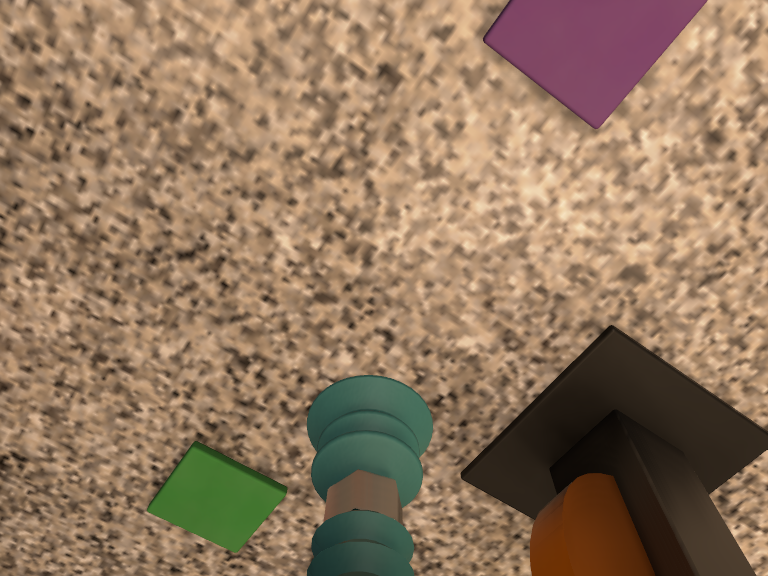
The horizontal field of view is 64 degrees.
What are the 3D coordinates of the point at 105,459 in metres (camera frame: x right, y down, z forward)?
(-0.183, 0.113, 0.404)

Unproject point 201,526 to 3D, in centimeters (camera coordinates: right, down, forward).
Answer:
(-12.4, 16.2, 41.9)

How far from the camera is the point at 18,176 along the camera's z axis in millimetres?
317

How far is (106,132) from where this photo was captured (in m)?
0.306

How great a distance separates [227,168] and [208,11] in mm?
73

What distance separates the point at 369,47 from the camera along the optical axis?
0.285 metres

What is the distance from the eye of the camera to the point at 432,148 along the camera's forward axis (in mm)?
306

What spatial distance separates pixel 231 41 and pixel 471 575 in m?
0.386

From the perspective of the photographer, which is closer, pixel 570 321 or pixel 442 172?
pixel 442 172

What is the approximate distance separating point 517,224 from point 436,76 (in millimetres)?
87

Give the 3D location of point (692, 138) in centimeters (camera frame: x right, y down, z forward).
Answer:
(15.1, -7.3, 30.1)

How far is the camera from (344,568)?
8.7cm

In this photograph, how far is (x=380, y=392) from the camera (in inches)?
4.53

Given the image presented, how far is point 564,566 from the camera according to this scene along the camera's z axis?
0.829 ft

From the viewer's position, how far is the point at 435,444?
392 mm

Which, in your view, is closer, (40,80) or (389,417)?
(389,417)

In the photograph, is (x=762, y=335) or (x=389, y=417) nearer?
(x=389, y=417)

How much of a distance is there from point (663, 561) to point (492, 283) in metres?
0.157

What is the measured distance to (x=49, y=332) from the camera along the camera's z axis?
1.182 ft

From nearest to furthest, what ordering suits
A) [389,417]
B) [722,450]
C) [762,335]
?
[389,417] < [762,335] < [722,450]

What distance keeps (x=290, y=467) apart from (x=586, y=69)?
293mm

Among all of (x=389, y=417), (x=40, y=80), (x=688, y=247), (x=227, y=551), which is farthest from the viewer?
(x=227, y=551)

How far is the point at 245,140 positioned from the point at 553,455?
0.264 meters
